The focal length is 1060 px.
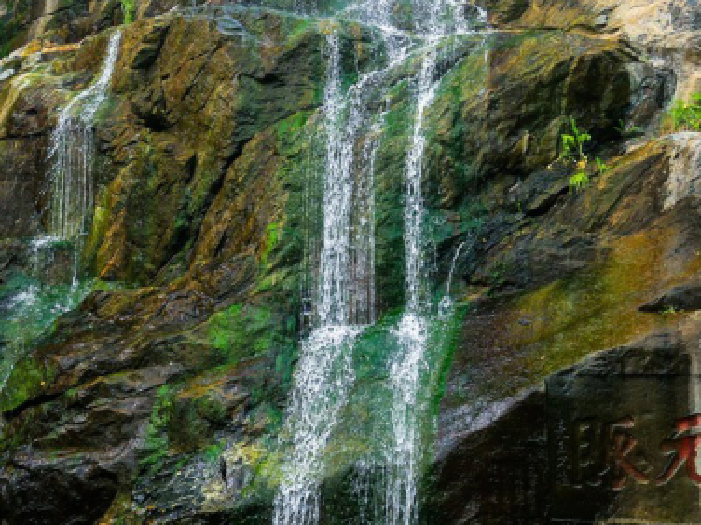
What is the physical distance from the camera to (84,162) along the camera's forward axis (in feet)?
30.5

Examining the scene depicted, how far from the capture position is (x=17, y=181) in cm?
939

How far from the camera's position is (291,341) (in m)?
7.62

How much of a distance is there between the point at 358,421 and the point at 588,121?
279 centimetres

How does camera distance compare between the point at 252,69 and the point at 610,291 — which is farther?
the point at 252,69

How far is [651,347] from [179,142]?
13.6 ft

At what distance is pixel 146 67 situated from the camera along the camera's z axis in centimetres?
944

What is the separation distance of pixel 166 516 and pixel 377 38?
4.41 m

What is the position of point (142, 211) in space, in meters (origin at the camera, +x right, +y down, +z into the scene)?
(-1.74, -0.42, 8.78)

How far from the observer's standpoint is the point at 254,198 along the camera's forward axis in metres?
8.30

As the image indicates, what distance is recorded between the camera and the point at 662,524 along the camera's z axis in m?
6.49

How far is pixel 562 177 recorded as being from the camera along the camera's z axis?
7.81 m

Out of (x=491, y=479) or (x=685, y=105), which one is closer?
(x=491, y=479)

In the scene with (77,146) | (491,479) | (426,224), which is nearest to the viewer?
(491,479)

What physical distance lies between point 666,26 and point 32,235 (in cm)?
564

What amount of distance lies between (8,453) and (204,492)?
161 cm

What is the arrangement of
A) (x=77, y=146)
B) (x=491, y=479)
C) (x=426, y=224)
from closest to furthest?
(x=491, y=479) < (x=426, y=224) < (x=77, y=146)

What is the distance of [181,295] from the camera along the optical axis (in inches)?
318

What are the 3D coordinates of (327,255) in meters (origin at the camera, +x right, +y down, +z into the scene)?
(-0.19, -0.06, 7.94)

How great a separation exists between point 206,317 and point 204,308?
105mm

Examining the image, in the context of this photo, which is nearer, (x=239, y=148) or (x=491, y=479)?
(x=491, y=479)

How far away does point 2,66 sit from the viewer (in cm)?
1061

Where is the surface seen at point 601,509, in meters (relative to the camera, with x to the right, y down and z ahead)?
(1.37, 1.36, 6.59)
